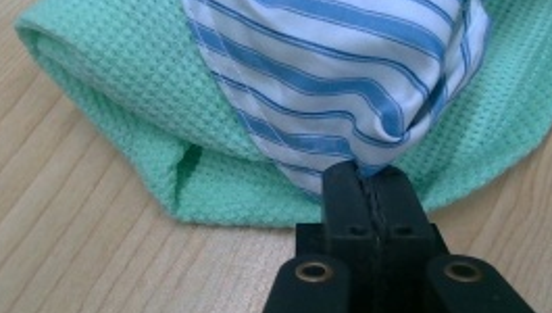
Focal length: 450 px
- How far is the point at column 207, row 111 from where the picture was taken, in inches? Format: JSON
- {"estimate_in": 4.0}
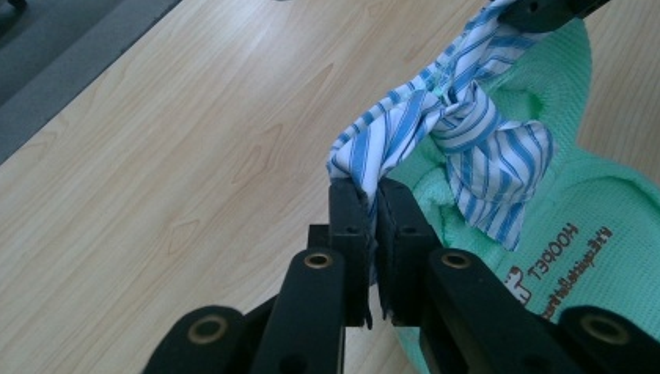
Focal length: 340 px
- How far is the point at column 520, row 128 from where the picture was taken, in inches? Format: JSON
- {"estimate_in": 4.7}
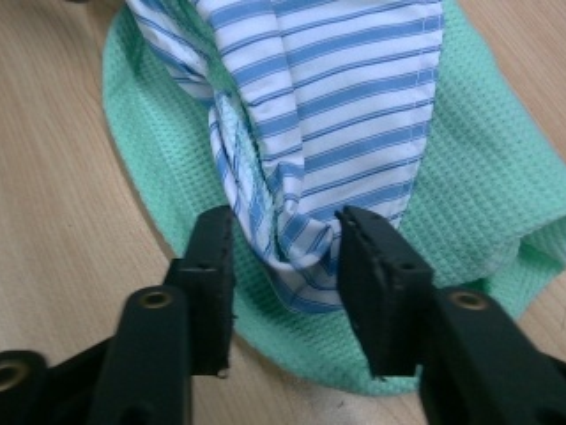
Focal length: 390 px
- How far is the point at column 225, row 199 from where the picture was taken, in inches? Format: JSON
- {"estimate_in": 5.1}
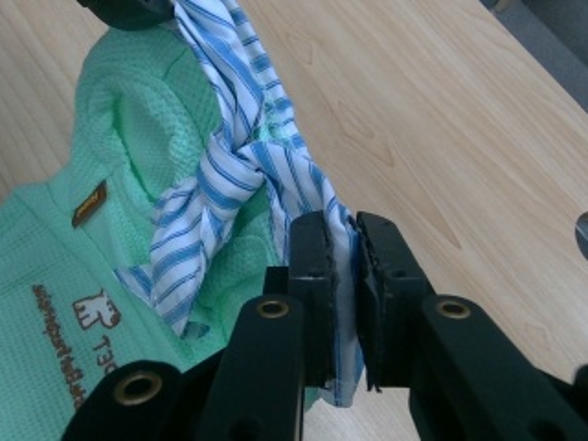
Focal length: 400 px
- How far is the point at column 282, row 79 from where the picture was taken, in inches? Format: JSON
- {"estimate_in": 11.2}
